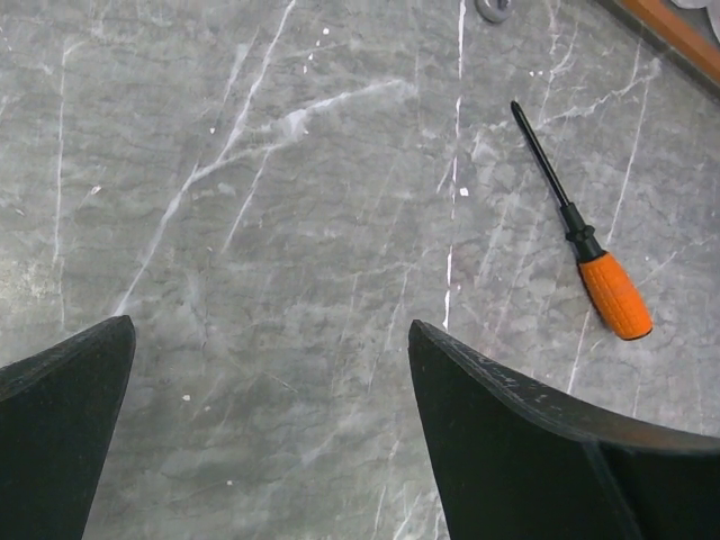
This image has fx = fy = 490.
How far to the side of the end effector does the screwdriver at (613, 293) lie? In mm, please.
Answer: 229 mm right
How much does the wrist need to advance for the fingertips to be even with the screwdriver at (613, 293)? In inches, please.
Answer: ~4.7 in
